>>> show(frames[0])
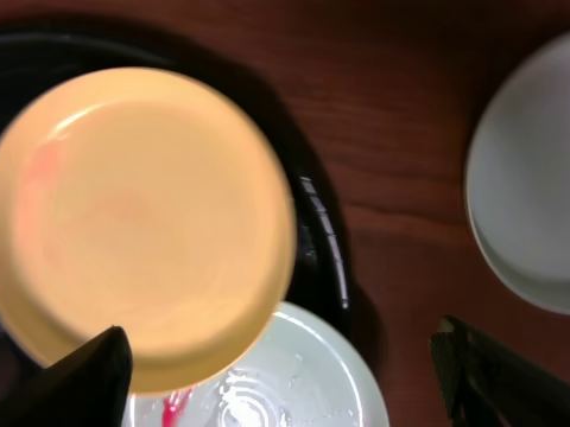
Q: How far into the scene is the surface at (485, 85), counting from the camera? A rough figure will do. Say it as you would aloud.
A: twenty-six centimetres
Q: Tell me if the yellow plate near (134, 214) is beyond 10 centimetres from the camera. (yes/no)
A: yes
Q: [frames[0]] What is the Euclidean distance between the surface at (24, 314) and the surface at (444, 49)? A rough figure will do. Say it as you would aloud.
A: thirty-two centimetres
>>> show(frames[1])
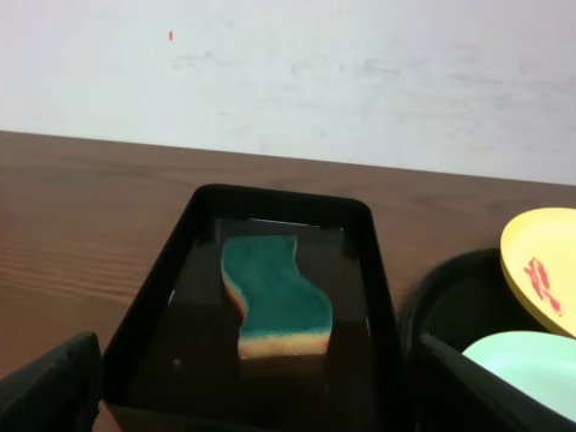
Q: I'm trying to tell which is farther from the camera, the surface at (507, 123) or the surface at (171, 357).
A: the surface at (507, 123)
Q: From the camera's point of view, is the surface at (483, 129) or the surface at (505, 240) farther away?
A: the surface at (483, 129)
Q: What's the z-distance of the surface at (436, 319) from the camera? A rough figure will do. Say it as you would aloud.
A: thirty-four centimetres
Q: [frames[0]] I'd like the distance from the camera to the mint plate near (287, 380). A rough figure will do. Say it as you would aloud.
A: twenty-seven centimetres
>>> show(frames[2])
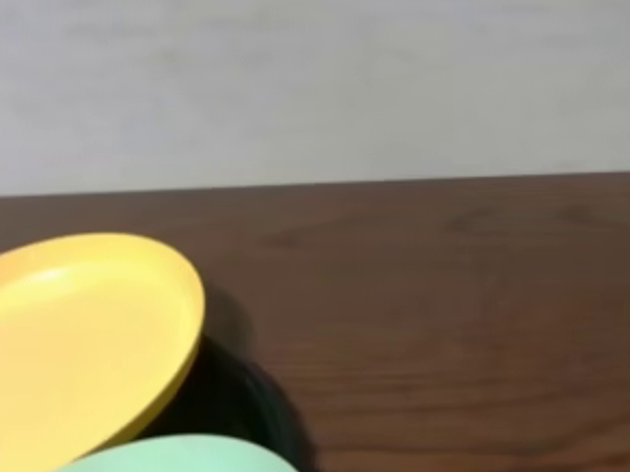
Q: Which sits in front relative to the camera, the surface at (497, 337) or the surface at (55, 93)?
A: the surface at (497, 337)
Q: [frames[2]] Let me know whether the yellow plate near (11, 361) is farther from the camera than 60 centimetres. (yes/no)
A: no
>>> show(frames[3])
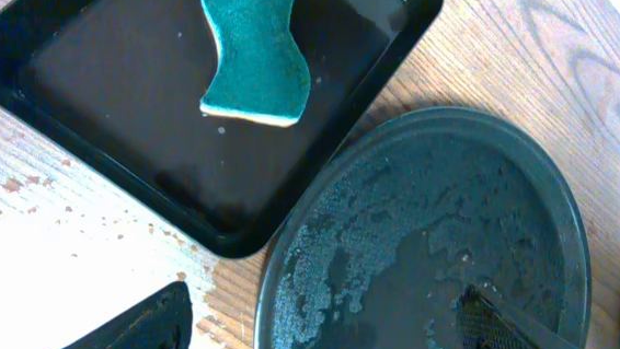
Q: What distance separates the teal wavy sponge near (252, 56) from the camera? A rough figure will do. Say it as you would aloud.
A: twenty-four centimetres
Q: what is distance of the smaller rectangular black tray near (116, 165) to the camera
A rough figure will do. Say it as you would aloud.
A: twenty-three centimetres
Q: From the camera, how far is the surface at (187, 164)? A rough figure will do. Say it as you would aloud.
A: twenty-five centimetres
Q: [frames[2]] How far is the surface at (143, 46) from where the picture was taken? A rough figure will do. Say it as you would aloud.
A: fifty-nine centimetres
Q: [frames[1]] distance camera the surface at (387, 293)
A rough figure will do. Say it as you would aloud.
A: thirty-one centimetres
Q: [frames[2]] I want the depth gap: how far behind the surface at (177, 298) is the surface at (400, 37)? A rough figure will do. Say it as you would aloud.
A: thirteen centimetres
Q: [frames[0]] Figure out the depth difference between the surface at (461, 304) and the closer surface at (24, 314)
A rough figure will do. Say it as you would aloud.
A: five centimetres
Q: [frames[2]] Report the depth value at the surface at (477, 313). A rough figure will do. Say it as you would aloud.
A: forty-four centimetres
